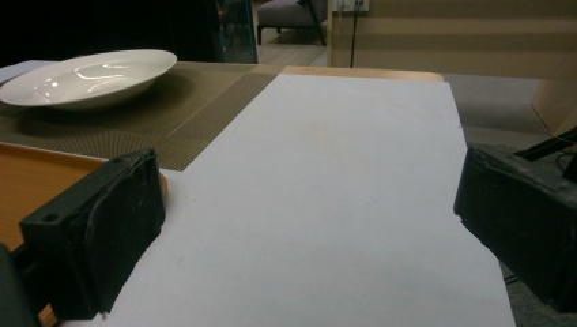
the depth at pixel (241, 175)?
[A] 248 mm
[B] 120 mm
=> [A] 248 mm
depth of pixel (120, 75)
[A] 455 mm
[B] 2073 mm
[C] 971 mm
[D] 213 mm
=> [A] 455 mm
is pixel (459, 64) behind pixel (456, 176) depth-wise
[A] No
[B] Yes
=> [B] Yes
